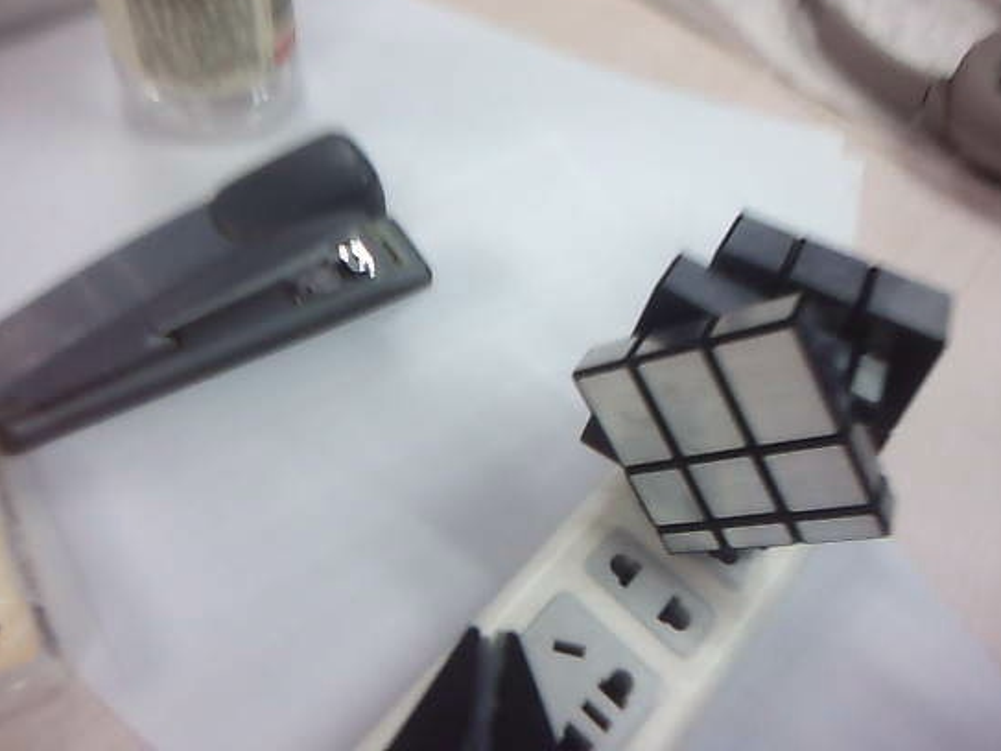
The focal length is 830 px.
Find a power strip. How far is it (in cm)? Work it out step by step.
Location: (633, 630)
Edge pixels: (540, 550), (721, 674)
Size in the image = sqrt((721 - 540)**2 + (674 - 550)**2) = 219 px
Physical size ~ 5.4 cm
Distance from the camera = focal length * physical size / size in the image = 830 * 5.4 / 219 = 20.5 cm
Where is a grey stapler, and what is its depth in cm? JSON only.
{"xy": [292, 251], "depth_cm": 24.5}
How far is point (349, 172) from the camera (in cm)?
24.4
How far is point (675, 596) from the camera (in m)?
0.21
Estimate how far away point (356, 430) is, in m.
0.26
